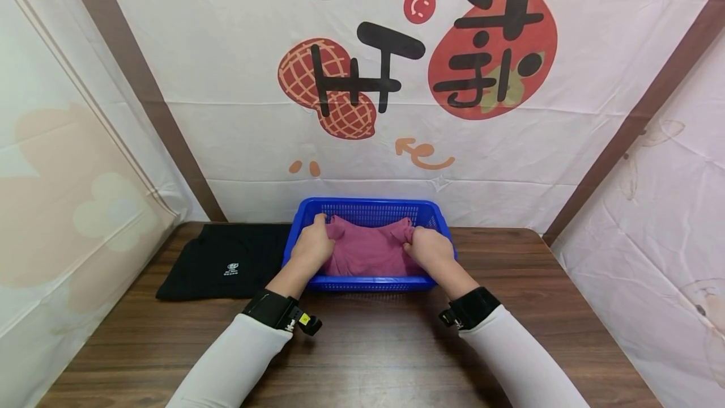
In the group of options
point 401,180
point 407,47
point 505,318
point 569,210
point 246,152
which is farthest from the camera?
point 569,210

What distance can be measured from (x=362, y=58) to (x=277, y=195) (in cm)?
39.0

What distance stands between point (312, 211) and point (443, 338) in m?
0.42

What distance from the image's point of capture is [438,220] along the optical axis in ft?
2.18

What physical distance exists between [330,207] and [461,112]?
15.18 inches

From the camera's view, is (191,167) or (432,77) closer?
(432,77)

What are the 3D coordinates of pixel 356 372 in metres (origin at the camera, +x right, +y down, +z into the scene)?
(-0.033, 0.326, 0.471)

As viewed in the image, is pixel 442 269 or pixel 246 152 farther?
pixel 246 152

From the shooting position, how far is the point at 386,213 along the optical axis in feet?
2.40

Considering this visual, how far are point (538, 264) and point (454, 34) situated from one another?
2.044ft

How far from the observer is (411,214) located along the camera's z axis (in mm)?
729

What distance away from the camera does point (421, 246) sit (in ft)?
1.72

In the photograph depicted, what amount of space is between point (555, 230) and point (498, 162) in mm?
366

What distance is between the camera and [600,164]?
65.7 cm

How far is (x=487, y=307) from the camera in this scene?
430 mm

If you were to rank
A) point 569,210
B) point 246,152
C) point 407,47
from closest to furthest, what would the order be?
point 407,47 → point 246,152 → point 569,210

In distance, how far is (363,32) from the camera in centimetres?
44.8

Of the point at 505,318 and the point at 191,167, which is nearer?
the point at 505,318

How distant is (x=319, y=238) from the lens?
0.51 m

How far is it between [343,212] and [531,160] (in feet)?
1.57

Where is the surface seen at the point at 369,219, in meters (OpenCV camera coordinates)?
(-0.017, 0.048, 0.728)

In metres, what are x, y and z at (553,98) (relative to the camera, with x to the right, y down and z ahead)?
(0.361, -0.237, 0.555)

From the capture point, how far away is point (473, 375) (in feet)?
1.59
